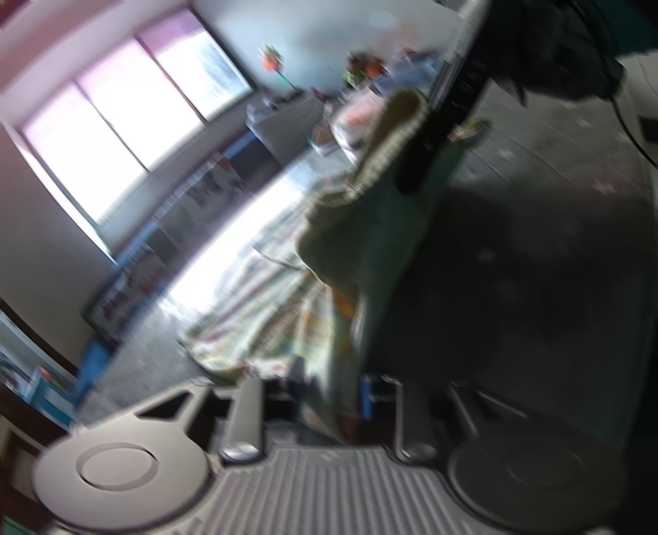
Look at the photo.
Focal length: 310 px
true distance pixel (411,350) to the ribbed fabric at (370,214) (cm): 8.7
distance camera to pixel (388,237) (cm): 18.8
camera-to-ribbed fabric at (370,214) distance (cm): 17.8
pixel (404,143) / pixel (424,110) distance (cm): 2.4
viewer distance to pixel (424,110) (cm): 15.0
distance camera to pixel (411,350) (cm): 18.6
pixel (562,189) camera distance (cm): 19.2
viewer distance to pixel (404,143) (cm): 15.9
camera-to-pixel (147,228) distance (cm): 173.7
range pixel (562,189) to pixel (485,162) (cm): 10.2
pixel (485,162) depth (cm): 27.5
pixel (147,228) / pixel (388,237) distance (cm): 203.1
